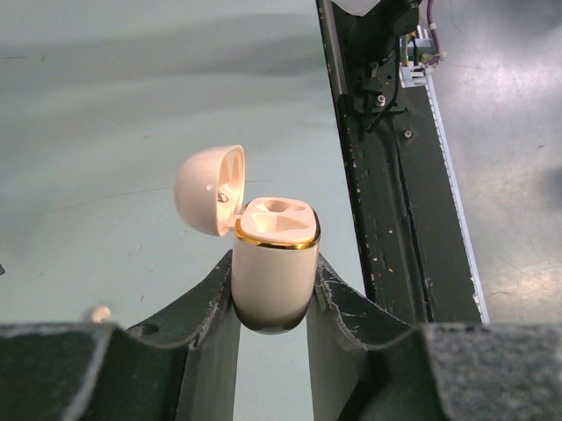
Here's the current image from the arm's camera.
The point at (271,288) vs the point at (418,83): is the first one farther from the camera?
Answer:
No
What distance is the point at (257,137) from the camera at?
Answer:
462 mm
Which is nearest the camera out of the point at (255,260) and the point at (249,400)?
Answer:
The point at (255,260)
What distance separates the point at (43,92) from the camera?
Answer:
448 mm
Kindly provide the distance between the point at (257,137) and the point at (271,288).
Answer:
385 mm
